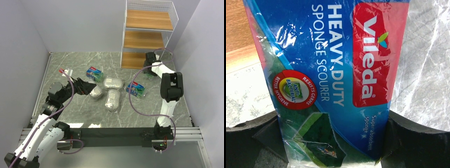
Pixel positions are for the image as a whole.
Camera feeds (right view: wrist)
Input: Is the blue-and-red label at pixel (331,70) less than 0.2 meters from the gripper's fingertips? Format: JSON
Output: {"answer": true}
